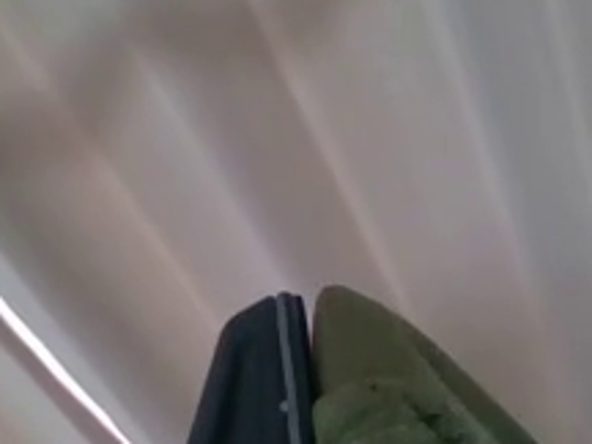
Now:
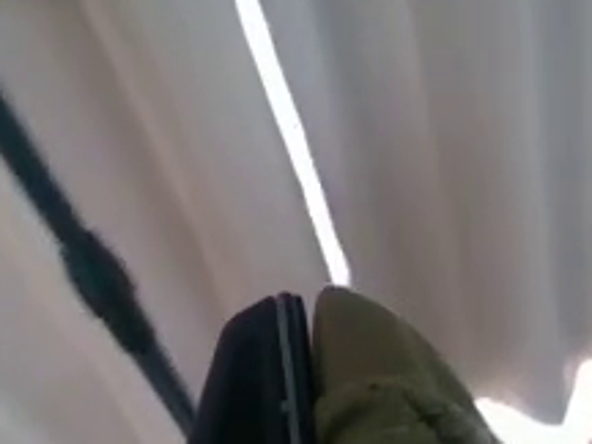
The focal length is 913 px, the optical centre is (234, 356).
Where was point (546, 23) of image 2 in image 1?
[308, 255]
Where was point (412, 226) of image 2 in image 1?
out of view
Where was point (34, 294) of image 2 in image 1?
out of view
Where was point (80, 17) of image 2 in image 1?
out of view
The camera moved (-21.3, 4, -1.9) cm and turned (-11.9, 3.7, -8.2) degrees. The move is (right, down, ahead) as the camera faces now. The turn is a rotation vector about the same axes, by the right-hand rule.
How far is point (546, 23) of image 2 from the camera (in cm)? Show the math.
Same point in image 1: (308, 255)
Lens distortion: small
With the camera's turn undone = (308, 255) rotated by (11.9, -3.7, 8.2) degrees = (279, 65)
Shift in x = 279 - 546 = -267 px
Pixels from centre = 279 - 234 = 45 px
Depth = (focal length * move right - pixels from centre * move ahead) / shift = (913 * (-21.3) - 45 * (-1.9)) / (-267) = (-19446.9 - (-85.5)) / (-267) = -19361.4 / (-267) = 72.5 cm
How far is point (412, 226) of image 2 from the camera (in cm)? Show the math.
Same point in image 1: out of view, so can't triangulate
Depth ~ 91.4 cm
